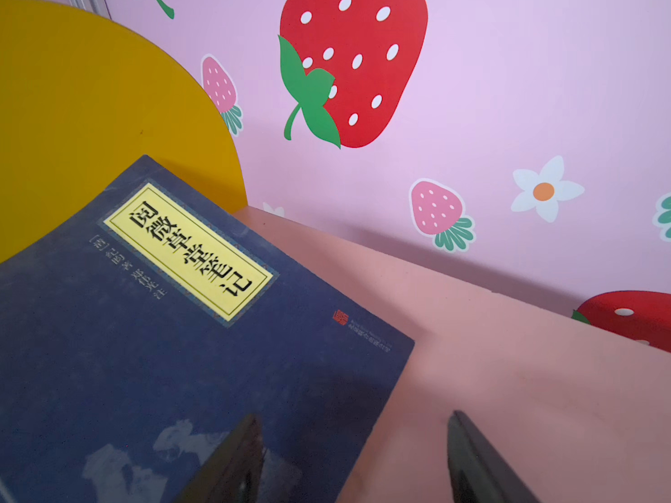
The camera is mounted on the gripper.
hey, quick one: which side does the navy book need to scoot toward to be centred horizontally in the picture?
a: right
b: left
a: right
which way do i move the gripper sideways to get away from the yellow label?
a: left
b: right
b: right
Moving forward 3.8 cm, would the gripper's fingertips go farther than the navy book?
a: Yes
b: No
b: No
